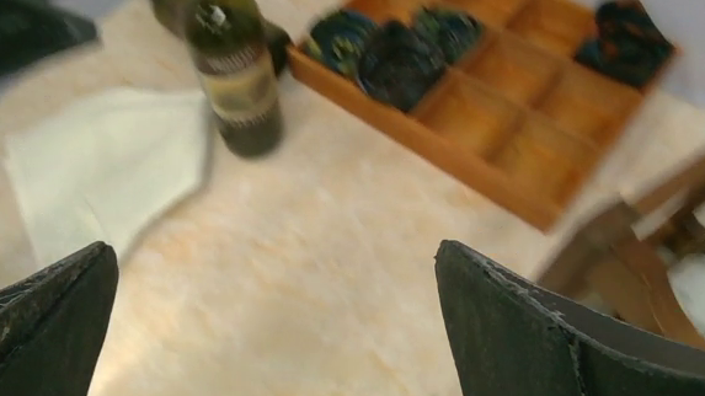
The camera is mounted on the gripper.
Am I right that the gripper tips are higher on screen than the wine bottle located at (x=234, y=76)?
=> No.
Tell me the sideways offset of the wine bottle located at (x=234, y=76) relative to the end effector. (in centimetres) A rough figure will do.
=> Roughly 5cm left.
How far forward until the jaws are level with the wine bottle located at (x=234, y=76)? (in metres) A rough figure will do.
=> Looks like 0.30m.
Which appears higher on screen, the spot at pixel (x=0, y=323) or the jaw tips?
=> In the photo, the jaw tips appear higher than the spot at pixel (x=0, y=323).
